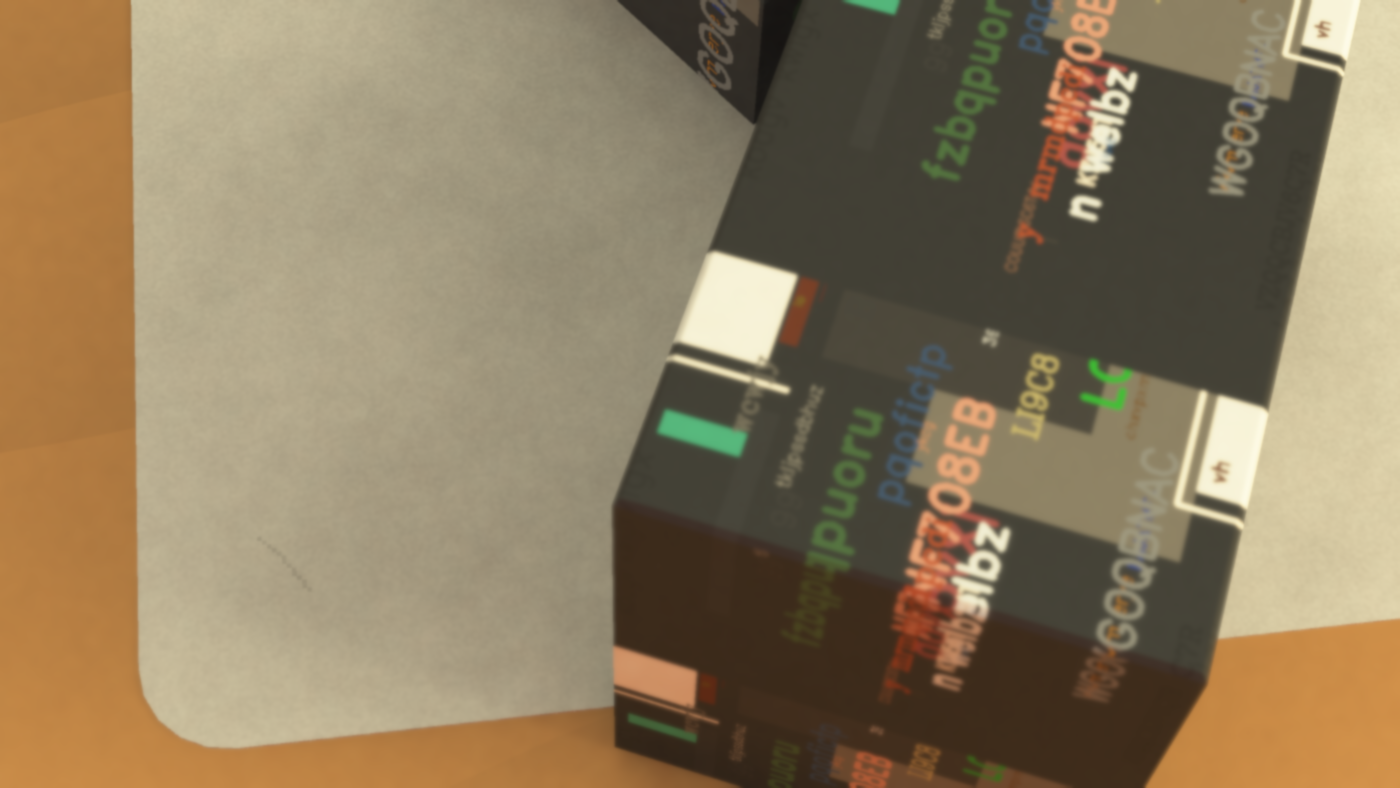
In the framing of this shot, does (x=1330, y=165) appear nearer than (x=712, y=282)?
No

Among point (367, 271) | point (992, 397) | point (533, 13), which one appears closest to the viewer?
point (992, 397)

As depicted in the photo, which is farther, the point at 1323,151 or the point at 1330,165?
the point at 1330,165

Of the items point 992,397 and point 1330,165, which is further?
point 1330,165

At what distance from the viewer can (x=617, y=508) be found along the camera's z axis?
0.796 ft

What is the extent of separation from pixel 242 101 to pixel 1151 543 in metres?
0.18

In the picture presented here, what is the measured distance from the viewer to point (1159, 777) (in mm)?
309

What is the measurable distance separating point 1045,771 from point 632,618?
52mm

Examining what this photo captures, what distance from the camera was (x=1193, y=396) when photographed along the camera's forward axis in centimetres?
25.0

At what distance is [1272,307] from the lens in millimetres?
256

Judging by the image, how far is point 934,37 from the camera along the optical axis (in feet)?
0.90

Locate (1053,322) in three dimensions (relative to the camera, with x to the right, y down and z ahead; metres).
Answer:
(0.040, -0.008, 0.254)

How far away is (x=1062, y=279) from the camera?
257mm

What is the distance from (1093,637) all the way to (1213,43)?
0.08m

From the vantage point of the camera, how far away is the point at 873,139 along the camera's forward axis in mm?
266

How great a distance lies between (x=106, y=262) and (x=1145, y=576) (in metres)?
0.18

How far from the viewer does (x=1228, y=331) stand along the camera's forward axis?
0.834 ft

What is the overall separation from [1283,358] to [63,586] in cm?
18.2

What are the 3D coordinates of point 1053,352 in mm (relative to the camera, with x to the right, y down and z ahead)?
(40, -5, 252)

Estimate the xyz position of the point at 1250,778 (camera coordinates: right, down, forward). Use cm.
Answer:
(7.5, 5.3, 31.0)

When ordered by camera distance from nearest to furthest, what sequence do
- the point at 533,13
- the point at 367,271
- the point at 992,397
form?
1. the point at 992,397
2. the point at 367,271
3. the point at 533,13

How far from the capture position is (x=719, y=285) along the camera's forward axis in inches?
10.05

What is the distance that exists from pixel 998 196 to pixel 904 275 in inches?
0.63
